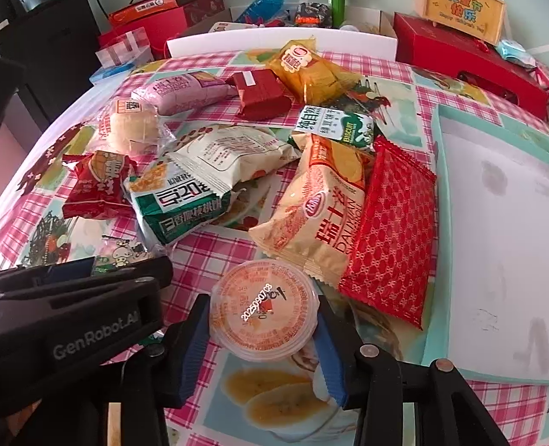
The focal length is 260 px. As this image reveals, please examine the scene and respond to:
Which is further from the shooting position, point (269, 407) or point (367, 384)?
point (269, 407)

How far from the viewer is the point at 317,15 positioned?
457 millimetres

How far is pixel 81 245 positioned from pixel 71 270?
0.223 feet

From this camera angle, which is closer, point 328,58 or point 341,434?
point 341,434

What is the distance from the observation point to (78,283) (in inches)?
2.88

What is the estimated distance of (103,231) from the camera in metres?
0.184

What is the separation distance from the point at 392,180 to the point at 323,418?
14.5 centimetres

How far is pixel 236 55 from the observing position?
1.075 ft

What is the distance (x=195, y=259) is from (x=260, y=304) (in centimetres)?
7.2

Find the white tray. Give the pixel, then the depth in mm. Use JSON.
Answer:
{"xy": [441, 195], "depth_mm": 154}

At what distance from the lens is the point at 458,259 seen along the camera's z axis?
143 mm

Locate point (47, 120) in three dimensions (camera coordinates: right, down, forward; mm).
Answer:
(-573, -274, 443)

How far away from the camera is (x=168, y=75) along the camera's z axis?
1.059 feet

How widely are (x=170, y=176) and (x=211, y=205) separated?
0.037 meters

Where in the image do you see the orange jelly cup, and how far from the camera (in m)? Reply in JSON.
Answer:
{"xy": [265, 311], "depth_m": 0.107}

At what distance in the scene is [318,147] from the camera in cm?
15.7

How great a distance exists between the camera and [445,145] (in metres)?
0.204

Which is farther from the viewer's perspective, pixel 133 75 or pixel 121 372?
pixel 133 75

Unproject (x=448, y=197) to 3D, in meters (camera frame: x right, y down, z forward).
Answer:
(0.112, -0.017, 0.141)
